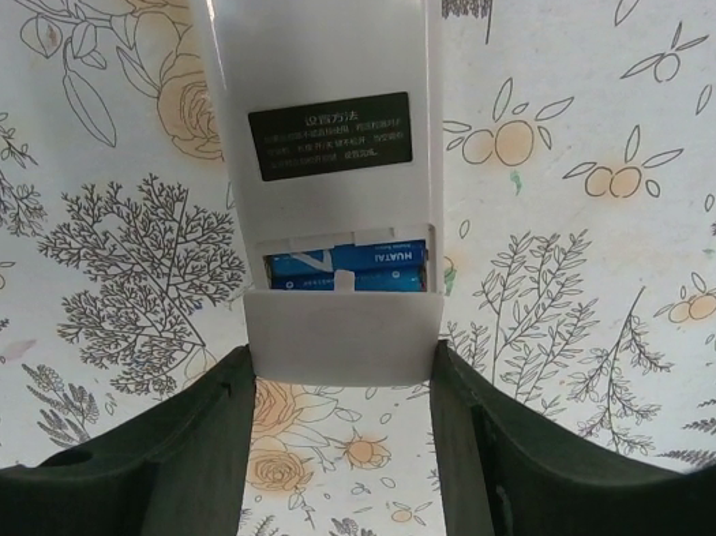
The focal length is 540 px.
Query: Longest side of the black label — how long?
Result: approx. 3.6 centimeters
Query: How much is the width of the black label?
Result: approx. 1.6 centimeters
